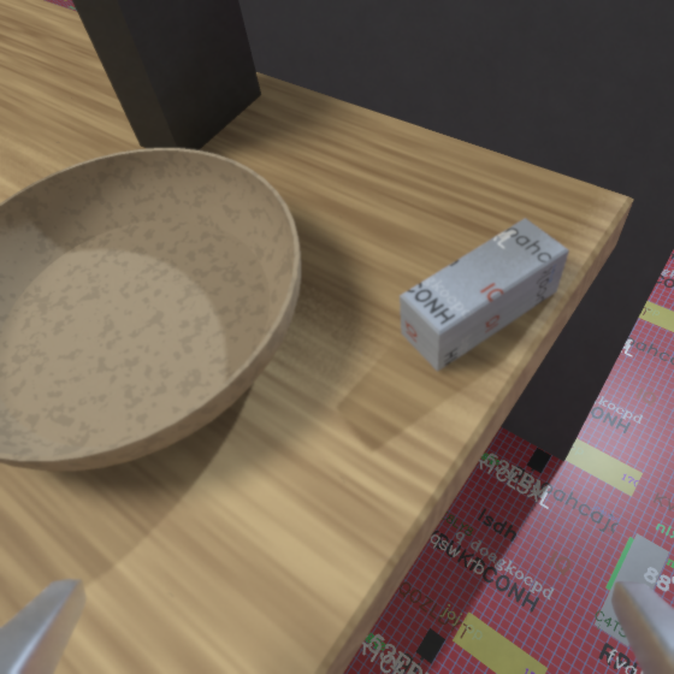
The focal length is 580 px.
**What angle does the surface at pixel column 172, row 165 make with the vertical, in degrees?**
10

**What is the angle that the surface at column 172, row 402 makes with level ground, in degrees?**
0

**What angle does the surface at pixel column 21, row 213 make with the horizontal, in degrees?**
79

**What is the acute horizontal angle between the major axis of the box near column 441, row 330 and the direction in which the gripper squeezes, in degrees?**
34

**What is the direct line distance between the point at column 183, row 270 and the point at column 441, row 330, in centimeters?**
11

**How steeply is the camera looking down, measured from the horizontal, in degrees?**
55

